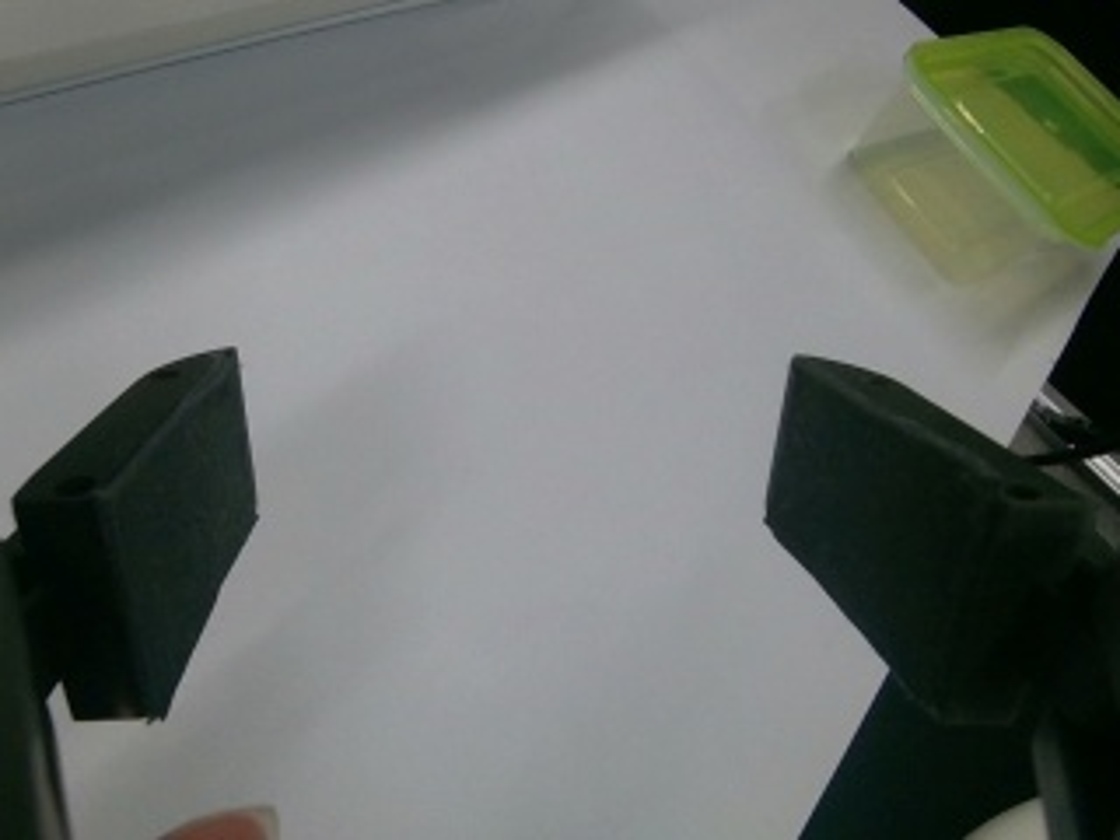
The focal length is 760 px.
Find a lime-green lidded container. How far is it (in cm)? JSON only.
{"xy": [1037, 127], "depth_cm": 31.7}
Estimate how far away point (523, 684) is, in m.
0.177
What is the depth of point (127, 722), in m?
0.144
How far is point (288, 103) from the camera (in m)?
0.240
